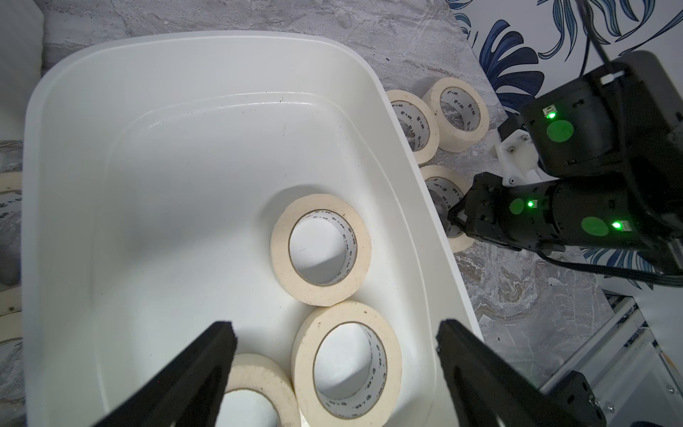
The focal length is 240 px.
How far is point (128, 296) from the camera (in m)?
0.24
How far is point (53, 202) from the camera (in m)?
0.18
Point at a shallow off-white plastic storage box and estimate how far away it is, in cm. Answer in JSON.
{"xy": [183, 132], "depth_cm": 29.6}
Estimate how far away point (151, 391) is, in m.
0.07
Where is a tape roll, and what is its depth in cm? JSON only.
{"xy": [366, 408], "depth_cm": 24.4}
